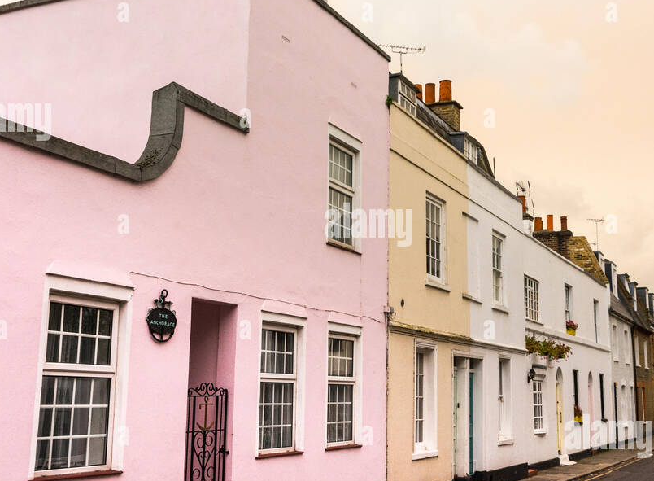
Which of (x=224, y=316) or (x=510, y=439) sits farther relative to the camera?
(x=510, y=439)

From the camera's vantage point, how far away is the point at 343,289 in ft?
40.4

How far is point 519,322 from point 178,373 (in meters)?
13.4

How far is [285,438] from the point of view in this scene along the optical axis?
35.1 ft

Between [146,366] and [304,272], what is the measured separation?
11.9 feet

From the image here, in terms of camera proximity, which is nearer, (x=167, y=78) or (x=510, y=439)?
(x=167, y=78)

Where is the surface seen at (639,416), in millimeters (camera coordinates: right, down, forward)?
(15862, 8908, 35989)

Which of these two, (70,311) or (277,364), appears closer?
(70,311)

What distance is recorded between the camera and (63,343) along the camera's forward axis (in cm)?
751

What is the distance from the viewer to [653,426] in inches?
1512

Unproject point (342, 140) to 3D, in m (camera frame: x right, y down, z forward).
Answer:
(0.29, -1.75, 12.85)

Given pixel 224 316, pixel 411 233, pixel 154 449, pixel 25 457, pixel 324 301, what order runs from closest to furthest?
1. pixel 25 457
2. pixel 154 449
3. pixel 224 316
4. pixel 324 301
5. pixel 411 233

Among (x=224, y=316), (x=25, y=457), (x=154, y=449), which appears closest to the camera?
(x=25, y=457)

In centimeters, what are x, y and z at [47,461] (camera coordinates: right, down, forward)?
(-274, 217, 730)

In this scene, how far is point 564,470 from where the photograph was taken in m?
21.1

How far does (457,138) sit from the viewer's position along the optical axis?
63.1 feet

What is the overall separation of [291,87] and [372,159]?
2799 mm

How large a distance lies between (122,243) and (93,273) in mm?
535

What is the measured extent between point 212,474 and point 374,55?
28.3ft

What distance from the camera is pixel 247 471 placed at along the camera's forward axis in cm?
964

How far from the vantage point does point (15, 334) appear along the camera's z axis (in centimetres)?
685

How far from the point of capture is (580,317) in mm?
26816

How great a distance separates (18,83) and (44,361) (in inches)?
271
